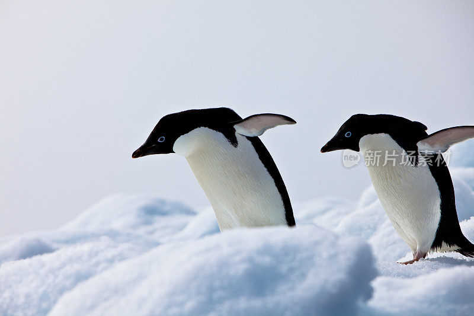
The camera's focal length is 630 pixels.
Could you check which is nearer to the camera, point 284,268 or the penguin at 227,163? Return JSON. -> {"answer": "point 284,268"}
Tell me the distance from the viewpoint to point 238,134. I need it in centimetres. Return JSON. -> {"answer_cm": 218.0}
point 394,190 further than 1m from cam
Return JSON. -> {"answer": true}
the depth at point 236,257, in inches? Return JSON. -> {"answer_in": 58.8}
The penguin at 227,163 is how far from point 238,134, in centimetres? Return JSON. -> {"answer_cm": 11.1}
